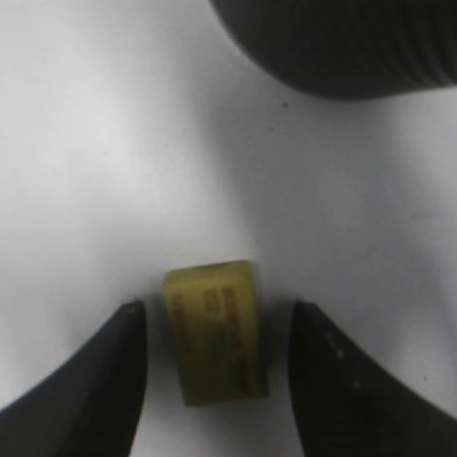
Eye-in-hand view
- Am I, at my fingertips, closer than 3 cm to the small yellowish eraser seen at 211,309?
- Yes
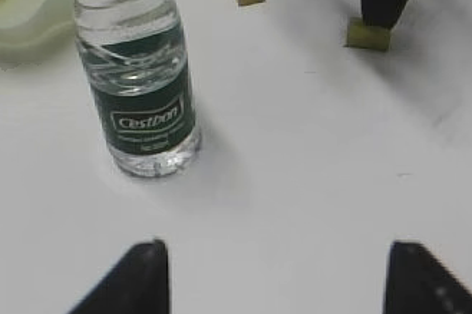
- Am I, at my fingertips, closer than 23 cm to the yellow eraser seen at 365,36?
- No
